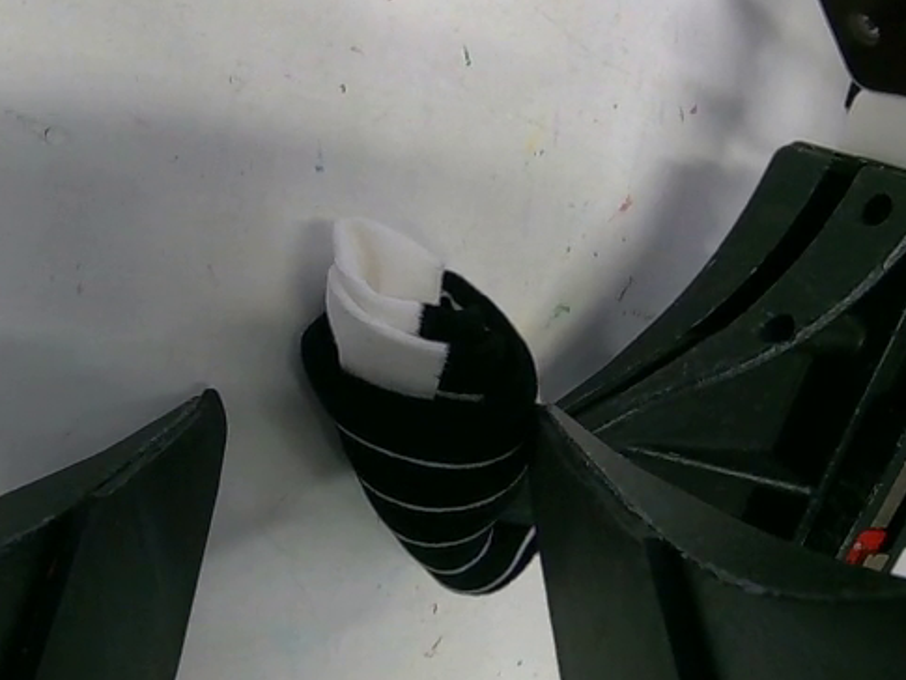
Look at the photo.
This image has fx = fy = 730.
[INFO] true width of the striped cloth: 1.7 inches
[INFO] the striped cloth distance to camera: 5.6 inches
